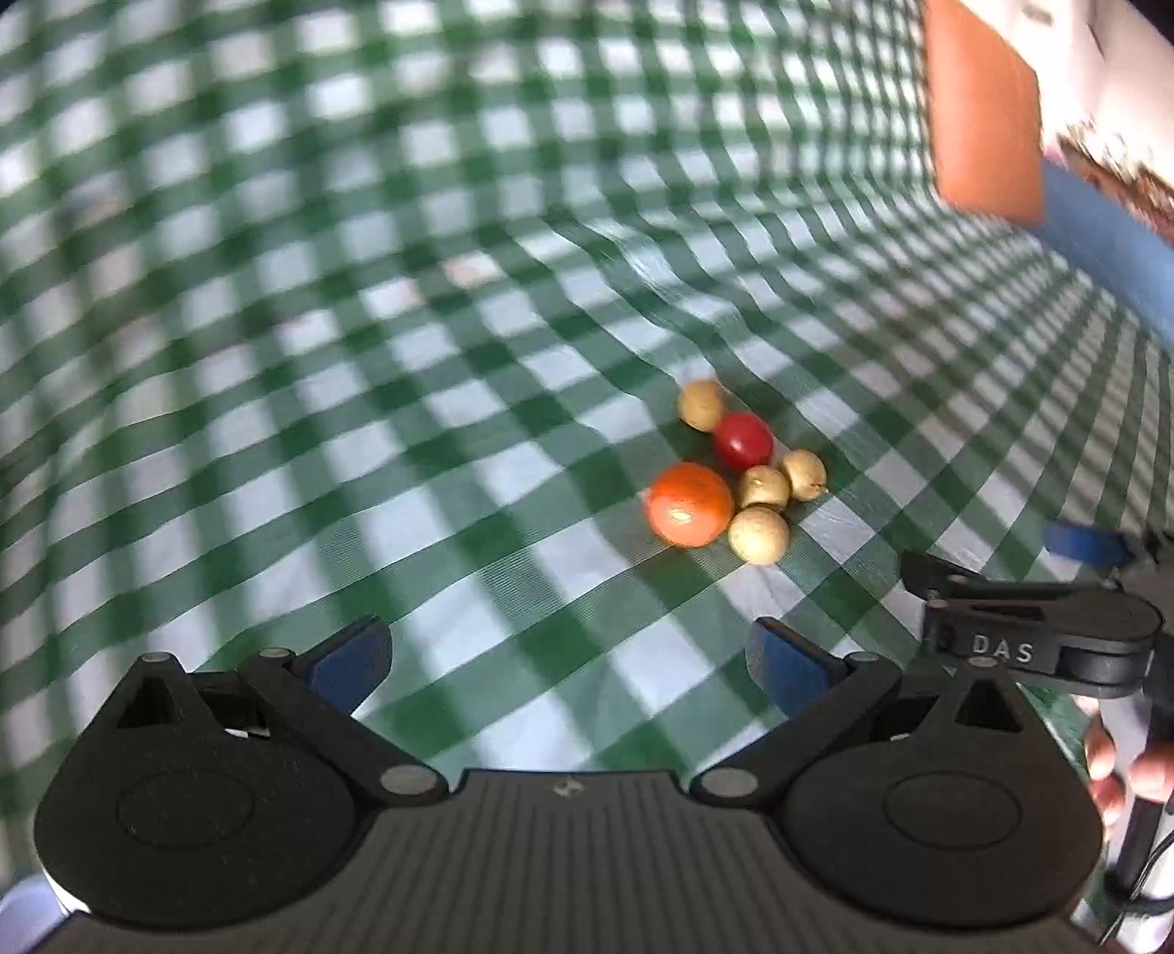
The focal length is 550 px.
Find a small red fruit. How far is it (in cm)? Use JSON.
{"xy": [743, 442], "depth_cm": 25.1}
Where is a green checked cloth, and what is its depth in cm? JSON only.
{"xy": [365, 296], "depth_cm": 32.8}
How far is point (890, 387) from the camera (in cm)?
30.7
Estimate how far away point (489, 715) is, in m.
0.181
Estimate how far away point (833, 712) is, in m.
0.074
